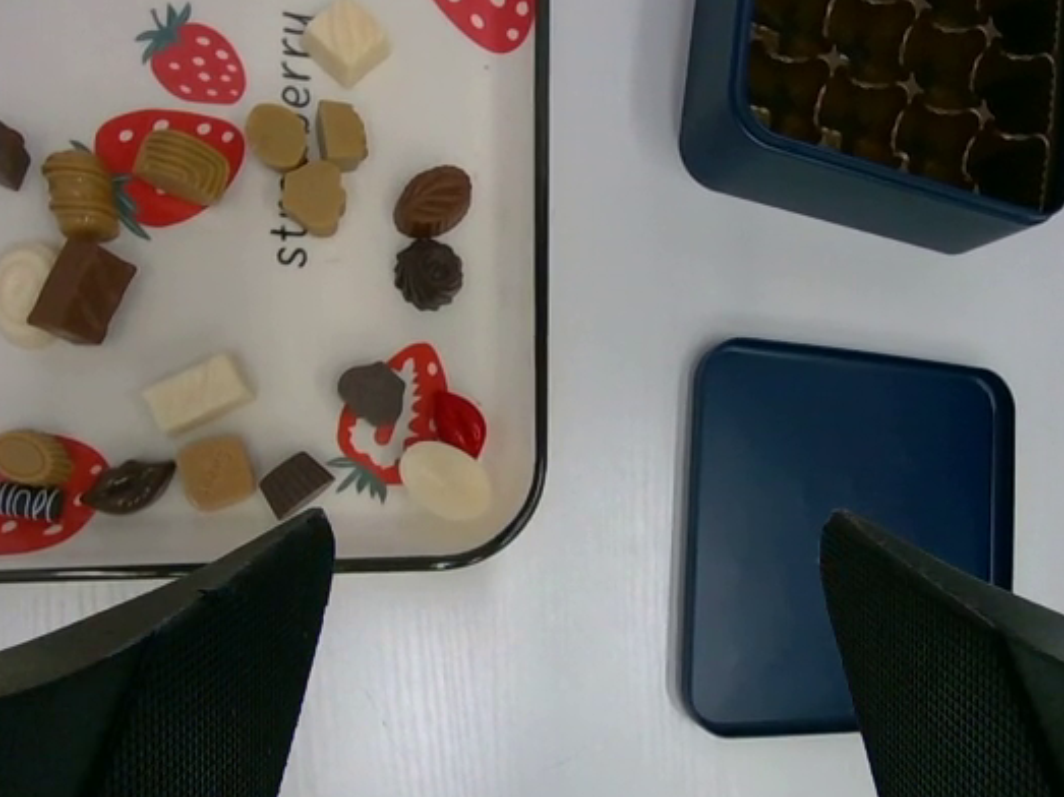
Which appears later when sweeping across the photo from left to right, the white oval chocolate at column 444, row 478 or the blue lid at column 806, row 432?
the blue lid
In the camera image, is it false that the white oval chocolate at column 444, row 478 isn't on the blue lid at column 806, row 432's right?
no
